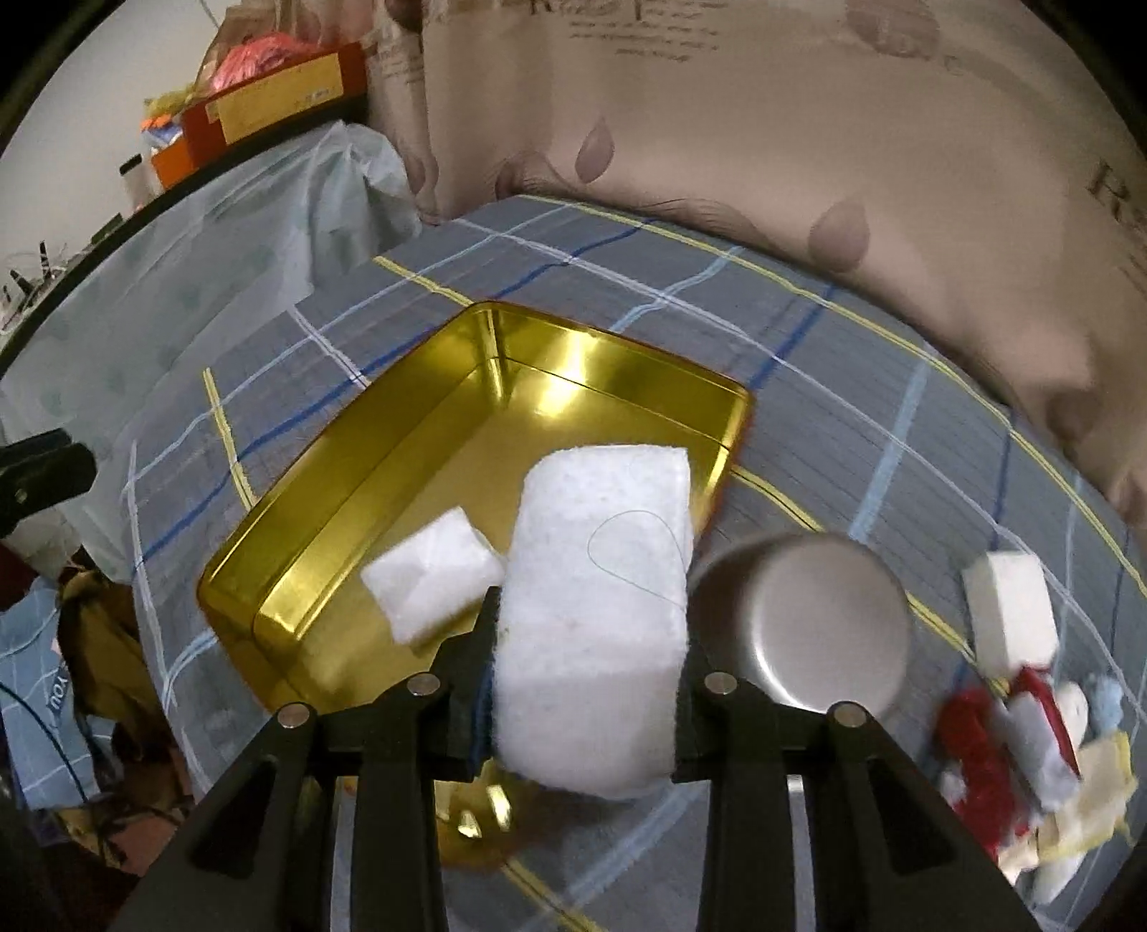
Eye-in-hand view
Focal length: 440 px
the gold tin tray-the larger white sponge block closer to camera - The larger white sponge block.
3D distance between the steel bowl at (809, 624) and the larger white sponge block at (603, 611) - 0.105 metres.
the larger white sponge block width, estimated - 0.039 metres.
